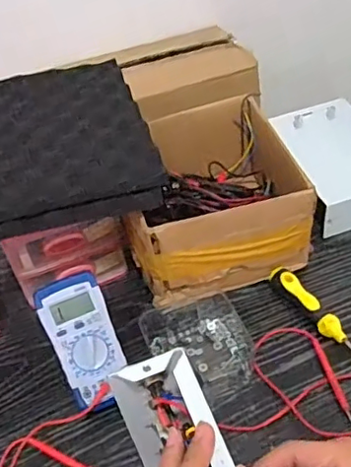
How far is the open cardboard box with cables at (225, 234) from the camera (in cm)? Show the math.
Edge pixels: (127, 238), (312, 186)
Physical size ~ 24.5 cm
Size in the image = sqrt((312 - 127)**2 + (238 - 186)**2) = 192 px
Focal length ~ 560 px
Distance = focal length * physical size / size in the image = 560 * 24.5 / 192 = 71.5 cm
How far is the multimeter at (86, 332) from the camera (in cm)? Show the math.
Edge pixels: (39, 289), (92, 404)
Physical size ~ 13.4 cm
Size in the image = sqrt((92 - 39)**2 + (404 - 289)**2) = 127 px
Distance = focal length * physical size / size in the image = 560 * 13.4 / 127 = 59.1 cm
